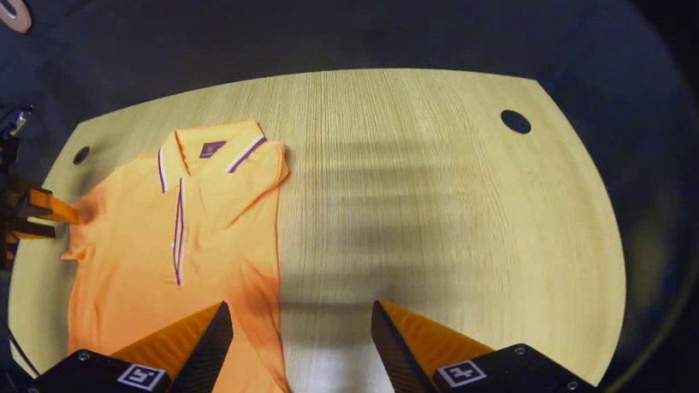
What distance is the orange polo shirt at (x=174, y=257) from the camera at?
The depth is 26.3 centimetres.
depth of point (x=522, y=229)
Maybe 27.6 centimetres.
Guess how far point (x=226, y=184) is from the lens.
The camera is 30.9 centimetres from point (x=226, y=184).
